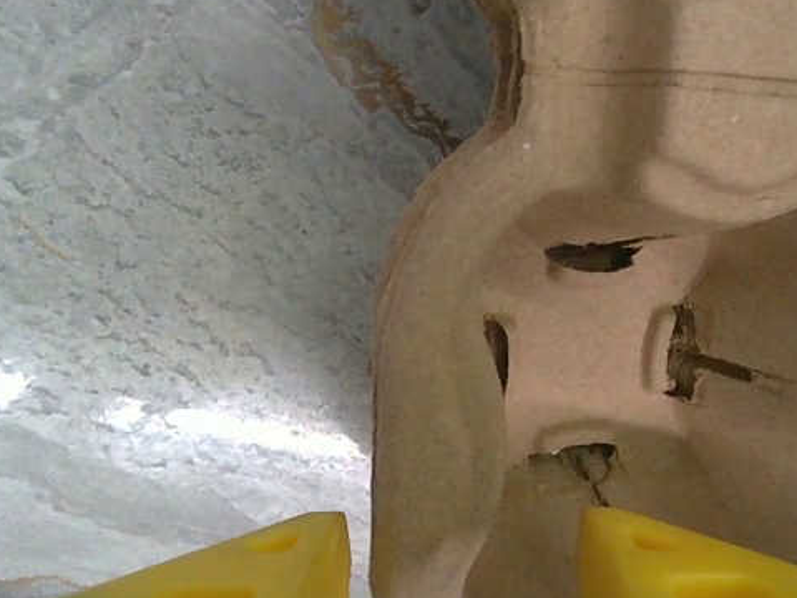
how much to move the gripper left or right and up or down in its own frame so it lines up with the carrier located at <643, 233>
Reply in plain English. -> Move the gripper 3.0 cm right and 3.5 cm up.
